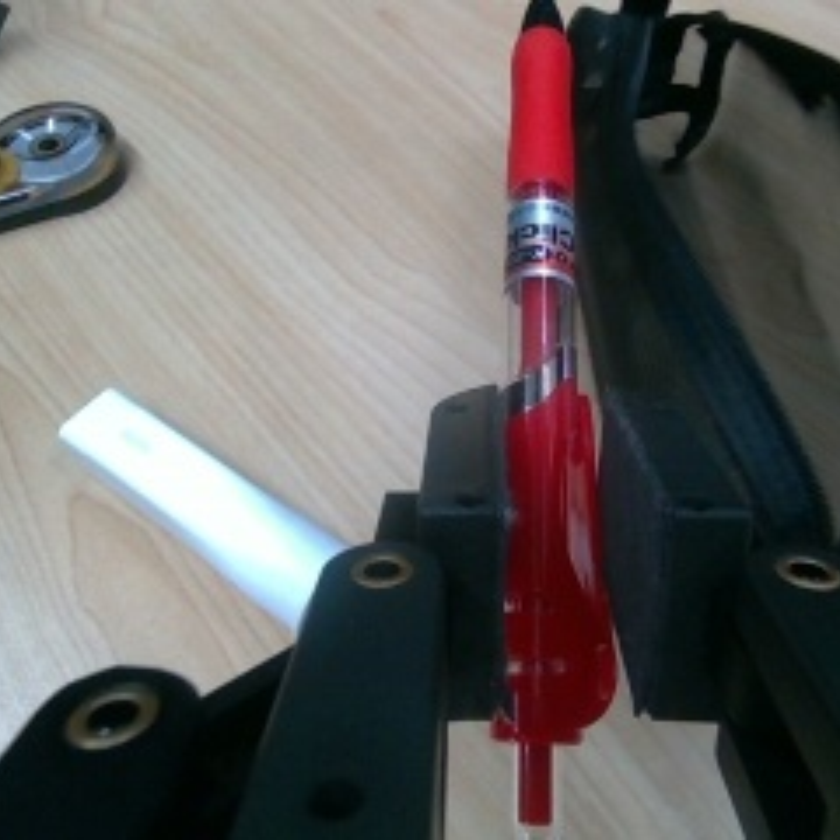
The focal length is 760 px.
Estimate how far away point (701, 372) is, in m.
0.157
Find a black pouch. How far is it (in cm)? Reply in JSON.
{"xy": [789, 446], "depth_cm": 14.9}
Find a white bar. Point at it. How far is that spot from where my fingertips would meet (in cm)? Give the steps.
Where the fingertips would meet: at (535, 463), depth ~ 11.2 cm
White bar: at (260, 544), depth ~ 18.2 cm
Ahead = object depth - fingertip depth = 18.2 - 11.2 = 7.0 cm
Right of the fingertips ~ -6.0 cm
Down from the fingertips ~ 2.4 cm
Distance = sqrt(ahead**2 + right**2 + down**2) = sqrt(7.0**2 + (-6.0)**2 + 2.4**2) = 9.5 cm
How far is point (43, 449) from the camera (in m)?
0.220
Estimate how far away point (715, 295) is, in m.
0.160
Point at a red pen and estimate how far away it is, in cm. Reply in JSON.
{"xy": [561, 642], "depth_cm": 9.9}
